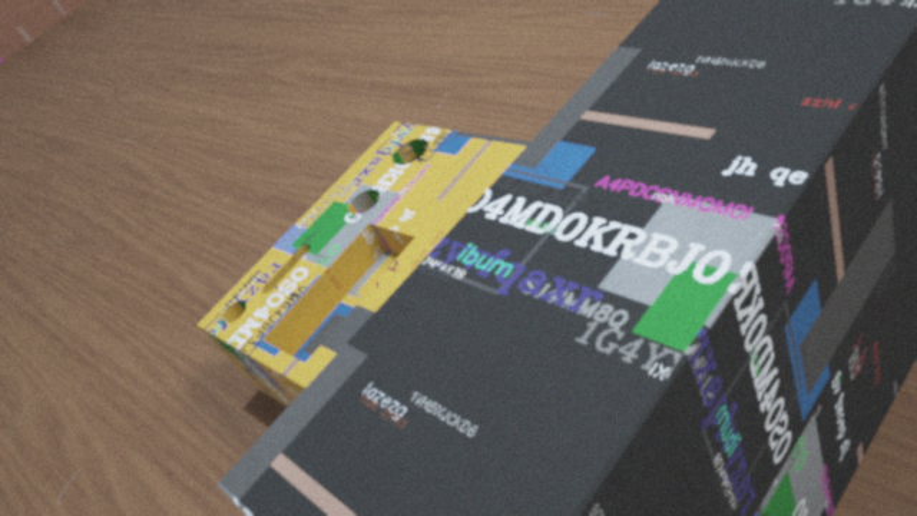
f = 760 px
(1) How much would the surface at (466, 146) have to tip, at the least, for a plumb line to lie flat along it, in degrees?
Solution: 90 degrees
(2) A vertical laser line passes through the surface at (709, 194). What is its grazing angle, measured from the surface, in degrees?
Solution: 90 degrees
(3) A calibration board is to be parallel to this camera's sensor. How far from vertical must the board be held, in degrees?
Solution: 39 degrees
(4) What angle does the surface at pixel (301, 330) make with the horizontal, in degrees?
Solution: 89 degrees
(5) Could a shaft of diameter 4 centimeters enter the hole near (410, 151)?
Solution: Nope
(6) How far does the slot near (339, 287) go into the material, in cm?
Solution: 2 centimeters
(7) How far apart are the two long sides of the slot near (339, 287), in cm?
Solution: 3 centimeters
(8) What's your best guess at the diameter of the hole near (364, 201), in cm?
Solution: 2 centimeters
